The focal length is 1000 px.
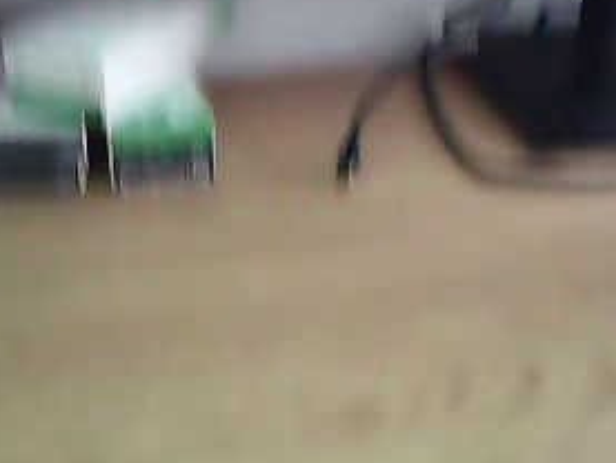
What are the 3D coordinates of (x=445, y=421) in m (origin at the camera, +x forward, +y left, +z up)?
(0.330, -0.046, -0.063)

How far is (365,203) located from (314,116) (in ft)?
0.34

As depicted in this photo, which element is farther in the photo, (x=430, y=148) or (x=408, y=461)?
(x=430, y=148)

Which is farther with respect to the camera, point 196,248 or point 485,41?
point 485,41

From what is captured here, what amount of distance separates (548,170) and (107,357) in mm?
239

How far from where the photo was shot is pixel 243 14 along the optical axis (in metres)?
0.60

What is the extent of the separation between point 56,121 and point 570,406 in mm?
281

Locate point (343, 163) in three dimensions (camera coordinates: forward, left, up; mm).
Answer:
(500, -17, 33)

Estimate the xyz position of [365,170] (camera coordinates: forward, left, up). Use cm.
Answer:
(49.6, -2.8, 2.9)

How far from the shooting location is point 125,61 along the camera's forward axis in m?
0.49

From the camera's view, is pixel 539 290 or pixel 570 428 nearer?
pixel 570 428

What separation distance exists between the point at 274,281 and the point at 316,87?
209 millimetres

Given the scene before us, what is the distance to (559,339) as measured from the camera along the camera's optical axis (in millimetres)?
370

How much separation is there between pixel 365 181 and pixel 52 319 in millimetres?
170

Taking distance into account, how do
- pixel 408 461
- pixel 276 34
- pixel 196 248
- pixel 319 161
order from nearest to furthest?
pixel 408 461, pixel 196 248, pixel 319 161, pixel 276 34

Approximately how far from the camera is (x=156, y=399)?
343mm

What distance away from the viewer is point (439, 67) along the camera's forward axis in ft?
2.01

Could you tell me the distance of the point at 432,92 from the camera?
578 mm

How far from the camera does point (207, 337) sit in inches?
14.82

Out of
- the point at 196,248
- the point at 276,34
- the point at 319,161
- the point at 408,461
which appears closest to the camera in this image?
the point at 408,461

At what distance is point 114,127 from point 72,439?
19.7 cm

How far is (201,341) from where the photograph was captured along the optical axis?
37.4 cm

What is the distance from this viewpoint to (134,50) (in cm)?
49.3
